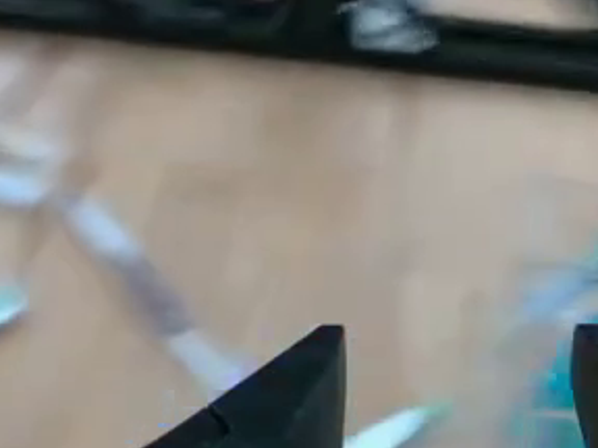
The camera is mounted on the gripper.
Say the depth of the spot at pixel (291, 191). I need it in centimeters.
Somewhere near 40.1 centimeters.

